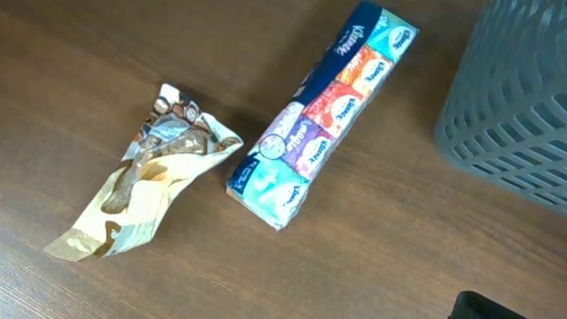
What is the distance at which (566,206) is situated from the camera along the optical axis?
0.470 m

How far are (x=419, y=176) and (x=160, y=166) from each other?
29.3 cm

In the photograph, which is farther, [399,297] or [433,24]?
[433,24]

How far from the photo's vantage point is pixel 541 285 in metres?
0.501

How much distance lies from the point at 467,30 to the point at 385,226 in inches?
10.86

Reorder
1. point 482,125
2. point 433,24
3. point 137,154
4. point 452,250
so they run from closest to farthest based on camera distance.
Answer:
point 482,125, point 137,154, point 452,250, point 433,24

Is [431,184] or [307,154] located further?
[431,184]

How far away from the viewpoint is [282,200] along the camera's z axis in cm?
41.9

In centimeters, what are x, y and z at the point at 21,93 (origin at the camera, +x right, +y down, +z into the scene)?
(-30.3, -7.7, 46.3)

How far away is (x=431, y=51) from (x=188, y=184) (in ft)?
1.119

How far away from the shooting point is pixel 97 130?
1.529ft

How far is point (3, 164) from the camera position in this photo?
44.1 centimetres

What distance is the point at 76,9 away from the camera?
1.633ft

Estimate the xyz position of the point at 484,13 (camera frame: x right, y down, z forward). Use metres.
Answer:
(0.233, -0.170, 0.529)

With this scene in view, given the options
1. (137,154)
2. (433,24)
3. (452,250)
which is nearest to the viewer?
(137,154)

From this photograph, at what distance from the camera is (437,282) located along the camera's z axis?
1.586 ft

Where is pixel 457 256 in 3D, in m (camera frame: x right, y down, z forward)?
(0.191, 0.108, 0.494)

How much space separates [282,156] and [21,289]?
0.306 metres

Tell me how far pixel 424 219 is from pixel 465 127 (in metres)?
0.120

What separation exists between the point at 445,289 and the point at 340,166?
0.176 m

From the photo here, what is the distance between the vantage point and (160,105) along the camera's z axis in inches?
18.57

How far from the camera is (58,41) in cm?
48.5

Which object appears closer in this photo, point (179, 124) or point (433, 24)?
point (179, 124)
